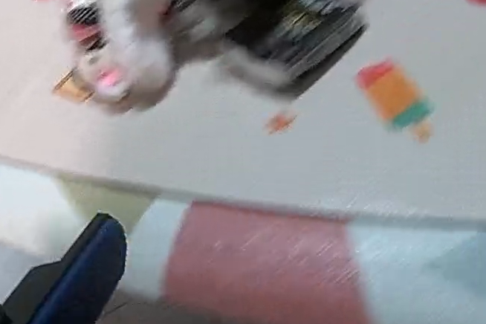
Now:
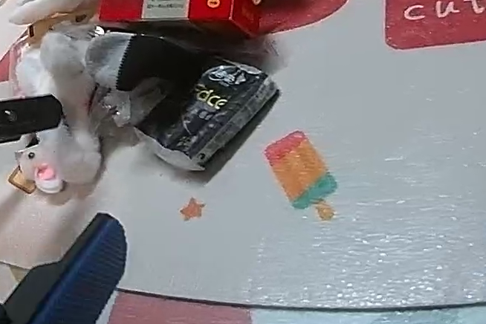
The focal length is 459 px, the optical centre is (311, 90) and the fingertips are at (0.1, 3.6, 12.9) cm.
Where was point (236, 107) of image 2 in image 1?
[327, 33]
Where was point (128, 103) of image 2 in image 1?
[214, 15]
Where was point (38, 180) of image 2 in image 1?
[98, 86]
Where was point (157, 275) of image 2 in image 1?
[240, 184]
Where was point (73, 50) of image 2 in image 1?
out of view
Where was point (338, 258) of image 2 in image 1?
[438, 176]
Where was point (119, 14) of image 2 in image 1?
out of view
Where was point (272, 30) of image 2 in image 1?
out of view
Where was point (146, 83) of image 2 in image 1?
out of view
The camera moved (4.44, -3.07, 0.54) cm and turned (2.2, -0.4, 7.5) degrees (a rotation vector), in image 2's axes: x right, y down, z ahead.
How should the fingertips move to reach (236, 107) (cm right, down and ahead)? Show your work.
Same point in image 1: (327, 33)
Lens distortion: small
With the camera's turn undone = (327, 33) rotated by (-2.2, 0.4, -7.5) degrees = (324, 49)
Disparity in x = 324 − 236 = 88 px
Pixels from centre = 324 − 311 = 13 px
Depth = (focal length × move right − pixels from centre × move ahead) ÷ disparity = (459 × 4.44 − 13 × 0.54) ÷ 88 = (2037.96 − 7.02) ÷ 88 = 2030.94 ÷ 88 = 23.1 cm
Right of the camera = (x − centre x) × depth ÷ focal length = (236 − 311) × 23.1 ÷ 459 = -3.8 cm
Down from the camera = (y − centre y) × depth ÷ focal length = (107 − 90) × 23.1 ÷ 459 = 0.9 cm
Offset = (right, down, depth) − fingertips = (-3.8, 0.9, 23.1) − (0.1, 3.6, 12.9) = (-3.9, -2.7, 10.2) cm
Between the fingers? no
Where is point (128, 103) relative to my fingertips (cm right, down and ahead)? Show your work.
Same point in image 1: (214, 15)
Lens distortion: too large to triangulate
Estimated depth ≈ 23.3 cm
Right of the camera ≈ -9.8 cm
Down from the camera ≈ 0.7 cm
Offset = (right, down, depth) − fingertips = (-9.8, 0.7, 23.3) − (0.1, 3.6, 12.9) = (-9.9, -2.9, 10.4) cm
Between the fingers? no
